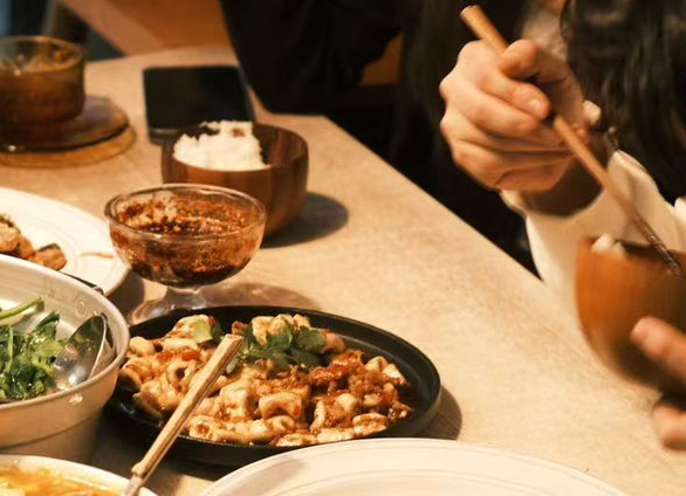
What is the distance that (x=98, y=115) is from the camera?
7.33 ft

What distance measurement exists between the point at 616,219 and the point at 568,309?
0.10 metres

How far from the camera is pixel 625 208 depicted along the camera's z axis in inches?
55.9

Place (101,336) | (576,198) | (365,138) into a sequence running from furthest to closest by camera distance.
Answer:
(365,138) → (576,198) → (101,336)

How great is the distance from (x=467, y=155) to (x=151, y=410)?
40 cm

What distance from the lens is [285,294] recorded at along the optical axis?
5.93 ft

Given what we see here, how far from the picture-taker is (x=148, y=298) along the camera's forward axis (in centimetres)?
179

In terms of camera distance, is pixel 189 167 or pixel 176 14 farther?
pixel 176 14

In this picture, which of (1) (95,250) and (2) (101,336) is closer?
(2) (101,336)

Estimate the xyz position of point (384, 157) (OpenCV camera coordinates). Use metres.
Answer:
(0.07, -0.14, 2.84)

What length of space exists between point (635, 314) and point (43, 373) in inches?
19.1

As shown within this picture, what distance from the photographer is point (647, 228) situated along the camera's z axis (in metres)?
1.41

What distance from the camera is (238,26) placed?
238 cm

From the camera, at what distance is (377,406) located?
154 centimetres

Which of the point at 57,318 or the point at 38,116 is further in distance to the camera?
the point at 38,116

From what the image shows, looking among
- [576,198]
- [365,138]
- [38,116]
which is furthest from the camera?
[365,138]

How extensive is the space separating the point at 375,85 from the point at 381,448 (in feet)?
4.96

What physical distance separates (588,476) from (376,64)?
1640 mm

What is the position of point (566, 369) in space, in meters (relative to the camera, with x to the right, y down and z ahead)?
(0.21, 0.12, 1.69)

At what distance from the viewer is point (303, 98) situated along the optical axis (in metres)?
2.41

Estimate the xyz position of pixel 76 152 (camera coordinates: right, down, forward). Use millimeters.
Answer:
(-315, -114, 2132)

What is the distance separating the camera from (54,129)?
7.00 feet

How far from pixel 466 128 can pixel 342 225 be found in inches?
15.0
